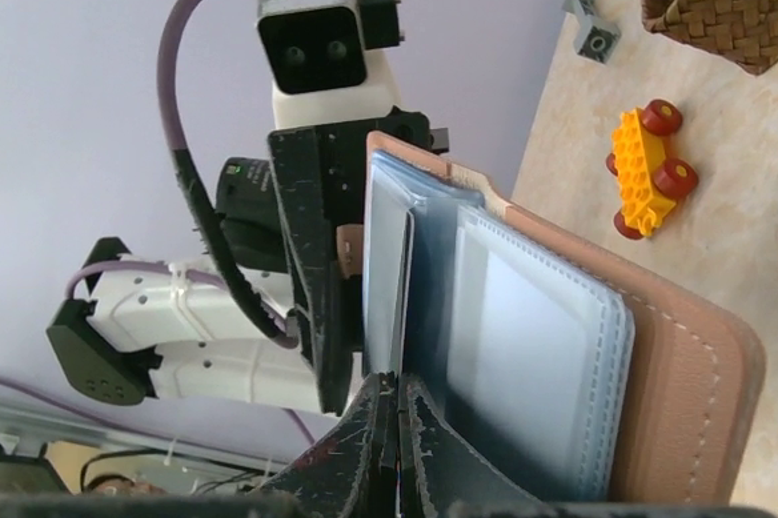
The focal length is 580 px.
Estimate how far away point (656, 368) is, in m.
0.08
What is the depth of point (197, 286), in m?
0.41
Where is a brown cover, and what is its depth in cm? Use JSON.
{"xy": [696, 378], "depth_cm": 7.7}
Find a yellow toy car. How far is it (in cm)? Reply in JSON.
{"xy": [657, 179], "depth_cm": 39.0}
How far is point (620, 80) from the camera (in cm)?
54.0
